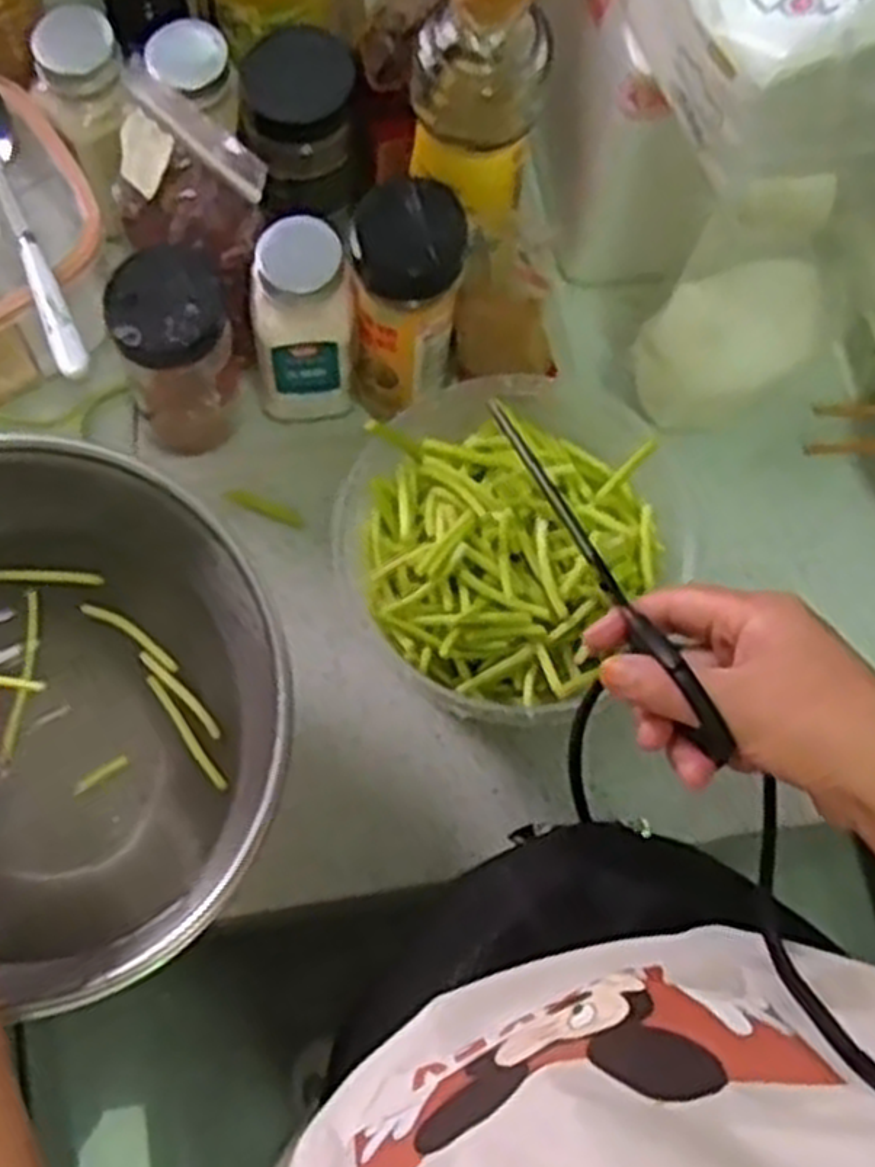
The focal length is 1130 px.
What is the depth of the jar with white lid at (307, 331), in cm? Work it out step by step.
Opposite edges: (303, 215), (303, 422)
Actual size ≈ 10.9 cm
Size in the image = 422 - 215 = 207 px
Depth = focal length · actual size / size in the image = 1130 · 10.9 / 207 = 59.5 cm
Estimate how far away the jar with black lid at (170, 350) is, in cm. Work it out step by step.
Opposite edges: (150, 248), (202, 454)
Actual size ≈ 11.4 cm
Size in the image = √((202 - 150)² + (454 - 248)²) = 212 px
Depth = focal length · actual size / size in the image = 1130 · 11.4 / 212 = 60.8 cm
